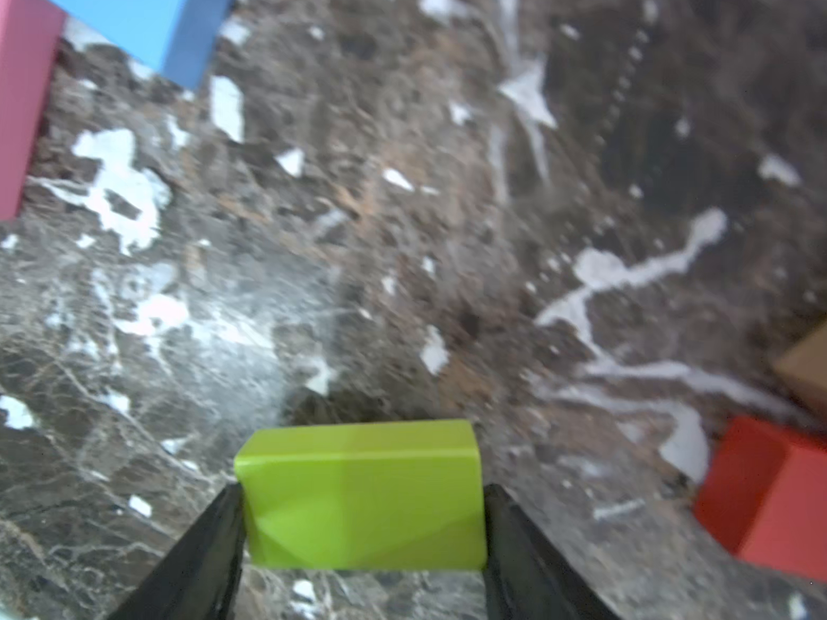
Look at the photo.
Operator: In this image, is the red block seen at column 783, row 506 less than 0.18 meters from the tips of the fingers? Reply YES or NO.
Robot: YES.
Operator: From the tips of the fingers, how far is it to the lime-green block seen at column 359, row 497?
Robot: ~1.2 centimeters.
